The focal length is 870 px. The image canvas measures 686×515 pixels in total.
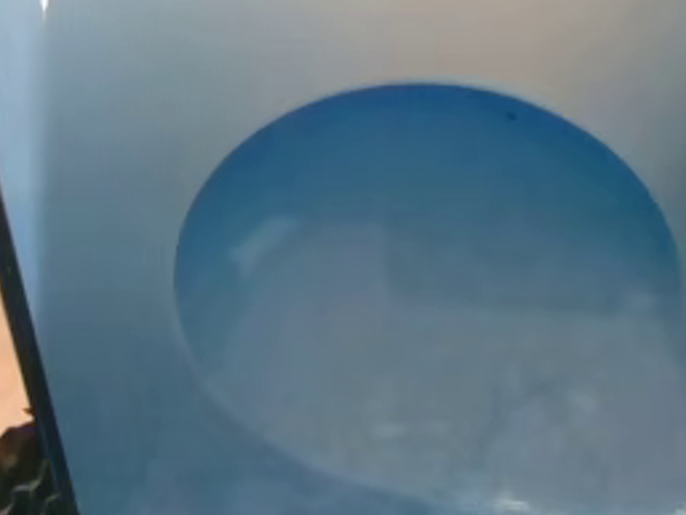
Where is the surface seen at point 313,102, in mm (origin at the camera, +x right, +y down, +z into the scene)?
(-2, -12, 67)

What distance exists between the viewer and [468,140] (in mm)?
67

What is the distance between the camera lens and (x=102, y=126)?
0.069 m

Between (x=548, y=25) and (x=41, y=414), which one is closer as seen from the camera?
(x=548, y=25)

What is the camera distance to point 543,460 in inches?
3.31

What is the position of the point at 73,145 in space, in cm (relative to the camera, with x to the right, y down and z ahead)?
(-2.1, -0.9, 7.1)

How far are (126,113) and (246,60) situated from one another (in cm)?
1.1

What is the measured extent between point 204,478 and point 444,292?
0.032 m

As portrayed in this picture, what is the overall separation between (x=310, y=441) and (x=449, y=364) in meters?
0.016

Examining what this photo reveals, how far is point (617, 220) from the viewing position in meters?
0.069

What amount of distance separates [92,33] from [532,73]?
3.3 centimetres

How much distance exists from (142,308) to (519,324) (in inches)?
1.29

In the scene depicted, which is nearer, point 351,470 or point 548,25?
point 548,25

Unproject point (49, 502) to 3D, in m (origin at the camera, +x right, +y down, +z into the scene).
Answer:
(-0.028, 0.024, 0.091)

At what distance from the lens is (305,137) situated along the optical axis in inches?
2.69

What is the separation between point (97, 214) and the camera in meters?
0.074

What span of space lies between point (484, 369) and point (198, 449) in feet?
0.094

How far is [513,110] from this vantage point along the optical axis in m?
0.065

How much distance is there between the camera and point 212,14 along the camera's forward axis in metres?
0.063

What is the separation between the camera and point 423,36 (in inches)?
2.46
